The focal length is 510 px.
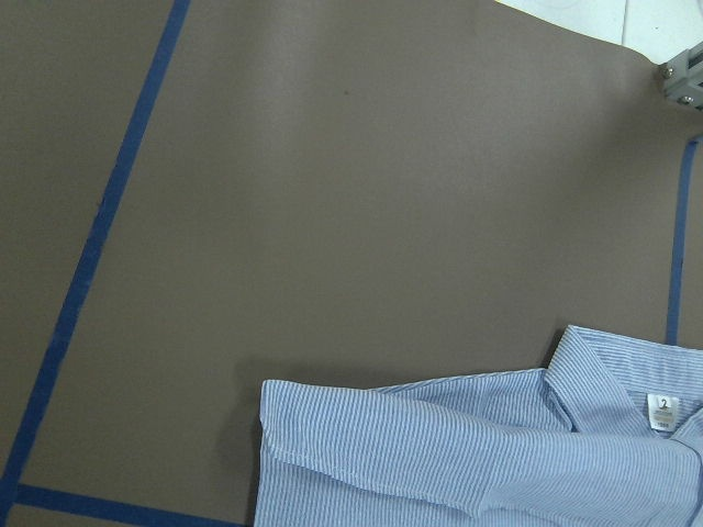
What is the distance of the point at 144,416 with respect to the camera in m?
0.286

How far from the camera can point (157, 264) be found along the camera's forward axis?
11.89 inches

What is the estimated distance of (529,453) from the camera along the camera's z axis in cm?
31.2

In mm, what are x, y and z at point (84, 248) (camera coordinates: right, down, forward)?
(-155, -10, 295)

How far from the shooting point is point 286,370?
308 mm

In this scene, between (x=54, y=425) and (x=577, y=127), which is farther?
(x=577, y=127)

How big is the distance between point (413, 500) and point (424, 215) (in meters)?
0.181

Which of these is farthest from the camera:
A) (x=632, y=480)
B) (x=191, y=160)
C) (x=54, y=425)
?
(x=632, y=480)

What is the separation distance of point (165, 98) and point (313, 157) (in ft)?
0.325

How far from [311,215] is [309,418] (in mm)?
126

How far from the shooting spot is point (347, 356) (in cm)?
31.8

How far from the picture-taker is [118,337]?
0.290 m

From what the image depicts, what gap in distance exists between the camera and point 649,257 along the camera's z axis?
38.3 cm

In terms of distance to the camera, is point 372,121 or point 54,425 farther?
point 372,121

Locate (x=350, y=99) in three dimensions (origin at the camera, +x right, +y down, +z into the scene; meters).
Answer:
(-0.001, -0.115, 0.350)

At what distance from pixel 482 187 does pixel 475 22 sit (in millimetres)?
130

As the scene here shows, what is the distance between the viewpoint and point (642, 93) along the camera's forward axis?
0.408m

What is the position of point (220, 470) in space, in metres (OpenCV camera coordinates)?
(-0.075, 0.116, 0.290)

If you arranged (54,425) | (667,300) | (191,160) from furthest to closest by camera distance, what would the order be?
(667,300)
(191,160)
(54,425)

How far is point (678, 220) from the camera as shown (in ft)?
1.297

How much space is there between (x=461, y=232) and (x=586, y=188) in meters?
0.109

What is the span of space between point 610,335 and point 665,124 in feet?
0.598

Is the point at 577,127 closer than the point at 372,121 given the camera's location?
No
